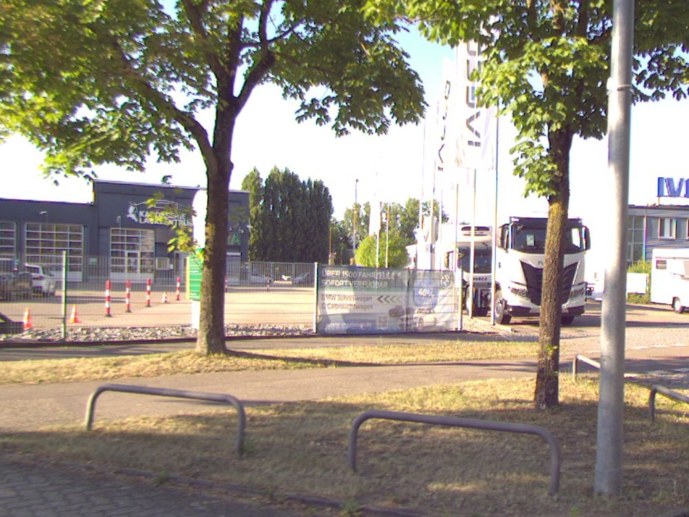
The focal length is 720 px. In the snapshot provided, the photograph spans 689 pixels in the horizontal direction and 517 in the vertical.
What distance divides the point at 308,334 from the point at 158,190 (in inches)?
204

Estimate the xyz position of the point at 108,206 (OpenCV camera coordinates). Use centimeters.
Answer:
(-1902, -400, 6099)

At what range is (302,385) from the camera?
346 inches

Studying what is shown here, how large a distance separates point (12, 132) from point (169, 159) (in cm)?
220

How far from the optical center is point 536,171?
23.8 feet

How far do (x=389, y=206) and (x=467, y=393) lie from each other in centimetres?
3351

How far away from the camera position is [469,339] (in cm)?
1521

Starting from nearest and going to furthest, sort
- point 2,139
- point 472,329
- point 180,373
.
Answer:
point 180,373 → point 2,139 → point 472,329

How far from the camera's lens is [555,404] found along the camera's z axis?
7.40 metres

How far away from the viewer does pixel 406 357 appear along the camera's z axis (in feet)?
39.5

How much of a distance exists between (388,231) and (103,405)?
34.5 metres

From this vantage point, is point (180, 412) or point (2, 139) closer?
point (180, 412)

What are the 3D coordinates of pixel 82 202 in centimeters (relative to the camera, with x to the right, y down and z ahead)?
(-2085, -426, 6033)

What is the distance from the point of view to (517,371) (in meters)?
10.3

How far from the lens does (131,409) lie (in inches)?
286

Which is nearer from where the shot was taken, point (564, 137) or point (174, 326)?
point (564, 137)

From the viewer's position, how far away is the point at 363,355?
1209 cm

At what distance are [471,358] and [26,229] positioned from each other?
54.2 m

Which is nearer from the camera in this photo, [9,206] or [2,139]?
[2,139]

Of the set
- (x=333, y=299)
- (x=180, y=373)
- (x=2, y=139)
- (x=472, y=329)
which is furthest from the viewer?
(x=472, y=329)

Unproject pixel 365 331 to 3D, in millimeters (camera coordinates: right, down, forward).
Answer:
(513, 1591, 16229)

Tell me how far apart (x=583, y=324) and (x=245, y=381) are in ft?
47.9

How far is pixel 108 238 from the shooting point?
2406 inches
